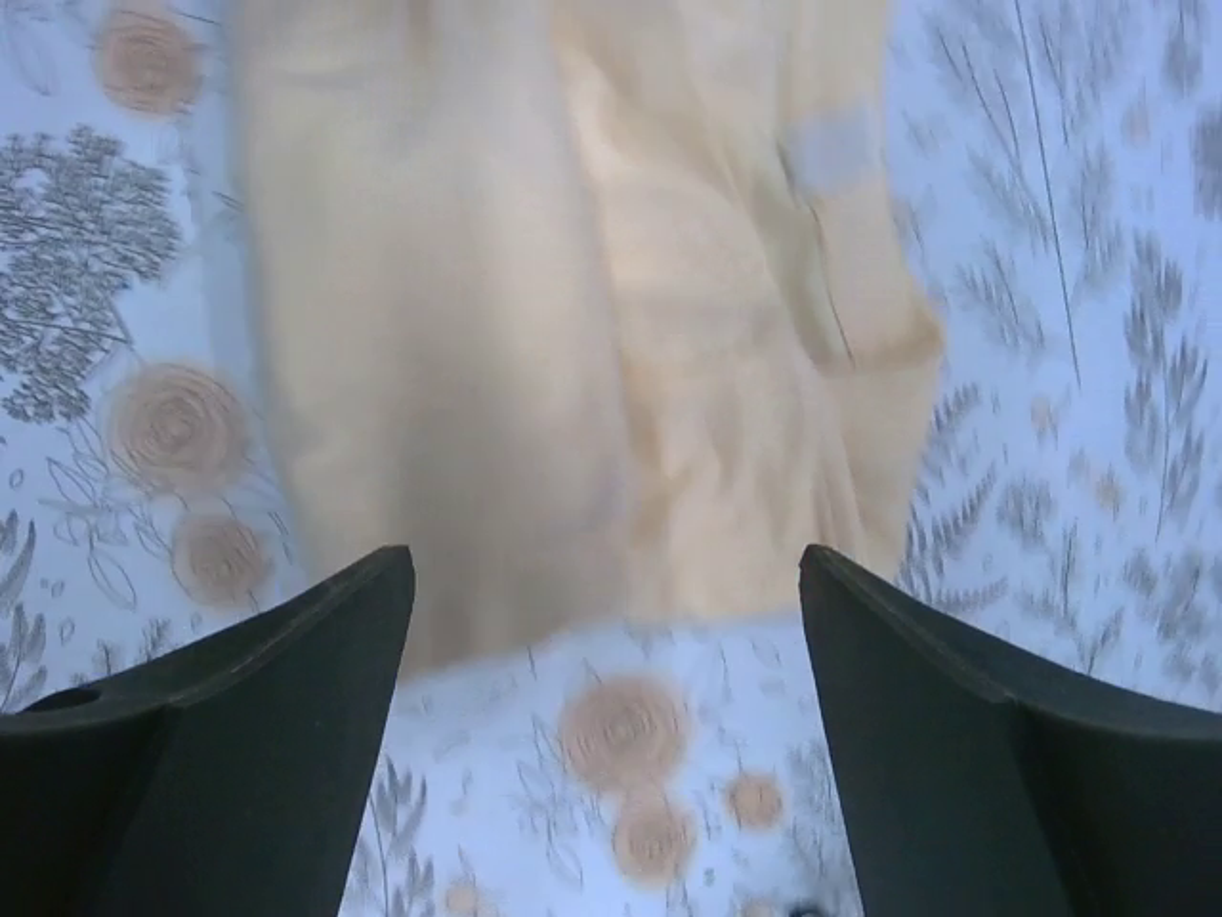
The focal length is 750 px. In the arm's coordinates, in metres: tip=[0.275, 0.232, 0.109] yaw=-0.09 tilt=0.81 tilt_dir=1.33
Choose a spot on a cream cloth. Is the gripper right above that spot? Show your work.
Cream cloth: pixel (566, 367)
Where the gripper would land: (563, 506)
Offset right in the picture ~ 0.001 m
Offset up in the picture ~ 0.044 m
Picture right, in the arm's axes = (cos(yaw), sin(yaw)) = (cos(-0.09), sin(-0.09)) = (0.996, -0.090)
Picture up, in the arm's axes = (-sin(yaw), cos(yaw)) = (0.090, 0.996)
Move = offset right * picture right + offset up * picture up = 0.001 * (0.996, -0.090) + 0.044 * (0.090, 0.996) = (0.005, 0.044) m
Goal = tip + move = (0.275, 0.232) + (0.005, 0.044) = (0.280, 0.276) m
Distance to move = sqrt(0.005**2 + 0.044**2) = 0.044 m
Lined up (within 0.02 m)? 0.044 >= 0.02, so no
